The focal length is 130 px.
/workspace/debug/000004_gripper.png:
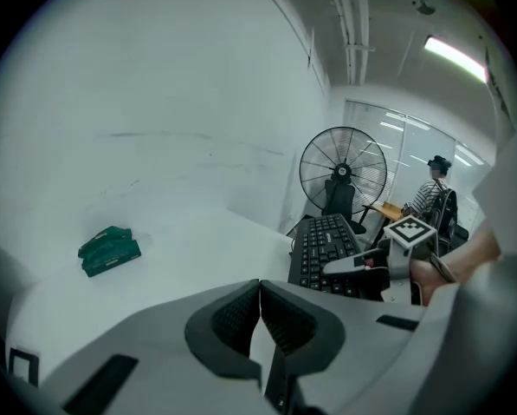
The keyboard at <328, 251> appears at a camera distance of 24.2 cm.
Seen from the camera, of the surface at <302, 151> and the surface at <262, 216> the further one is the surface at <302, 151>.
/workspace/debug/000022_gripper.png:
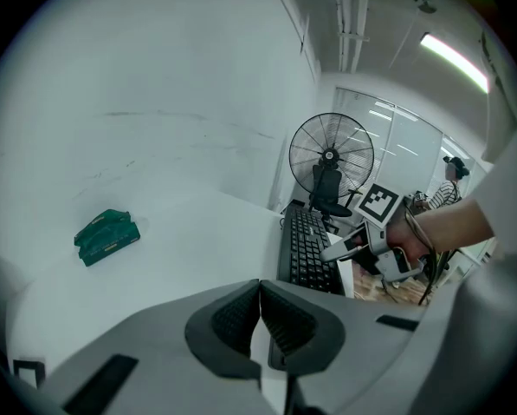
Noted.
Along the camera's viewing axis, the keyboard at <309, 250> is 29.0 cm out.
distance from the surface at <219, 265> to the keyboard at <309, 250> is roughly 21.2 cm
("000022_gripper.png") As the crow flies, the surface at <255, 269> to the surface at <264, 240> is 10.4 cm.
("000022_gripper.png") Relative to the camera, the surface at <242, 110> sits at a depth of 57.3 cm.
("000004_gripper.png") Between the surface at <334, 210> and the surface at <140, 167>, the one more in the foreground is the surface at <140, 167>.
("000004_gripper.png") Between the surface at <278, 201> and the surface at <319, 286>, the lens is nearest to the surface at <319, 286>.
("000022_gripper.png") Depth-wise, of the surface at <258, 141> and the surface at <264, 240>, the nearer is the surface at <264, 240>.
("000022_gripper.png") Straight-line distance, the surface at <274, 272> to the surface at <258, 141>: 78.7 cm.
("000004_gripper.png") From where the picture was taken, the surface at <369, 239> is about 203.4 cm away.
